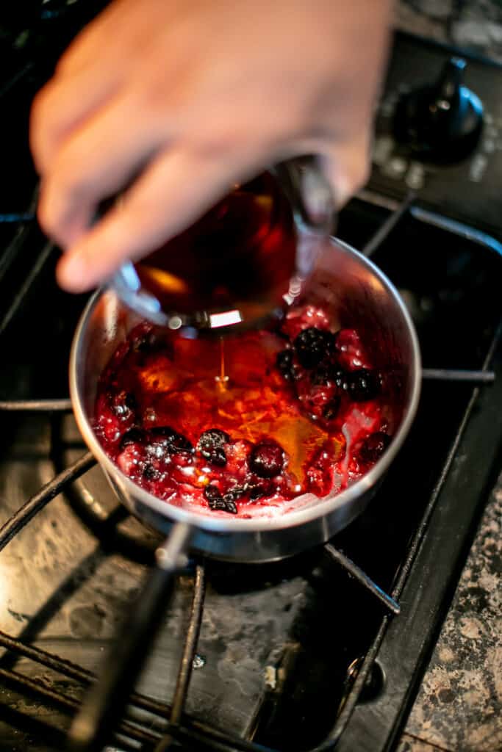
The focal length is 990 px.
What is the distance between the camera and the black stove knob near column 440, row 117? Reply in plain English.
18.0 inches from the camera.
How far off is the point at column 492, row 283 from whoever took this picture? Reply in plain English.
I'd say 17.6 inches.
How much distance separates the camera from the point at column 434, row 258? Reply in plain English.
I'd estimate 18.2 inches.
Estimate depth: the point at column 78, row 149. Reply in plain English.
10.9 inches or so.
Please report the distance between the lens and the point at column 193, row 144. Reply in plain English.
The point at column 193, row 144 sits about 10.8 inches away.
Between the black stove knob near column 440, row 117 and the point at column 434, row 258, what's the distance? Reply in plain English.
About 2.5 inches apart.
